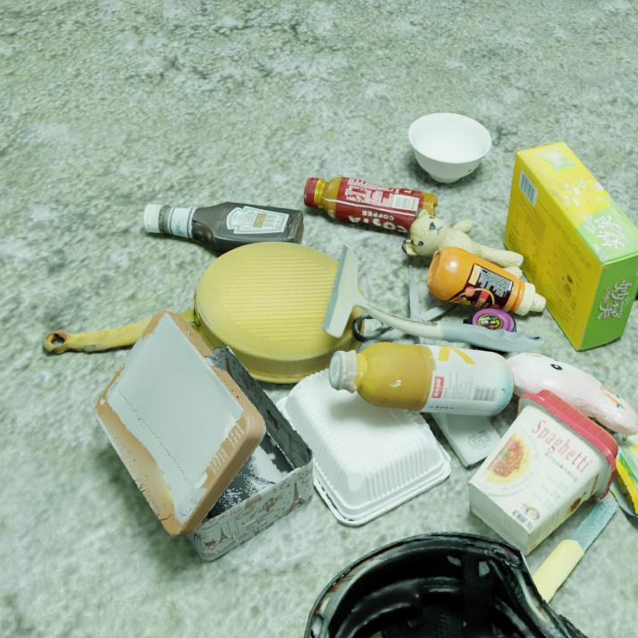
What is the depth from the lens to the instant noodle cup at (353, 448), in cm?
84.4
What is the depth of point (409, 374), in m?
0.78
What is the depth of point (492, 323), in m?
0.94
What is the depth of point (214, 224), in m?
1.01
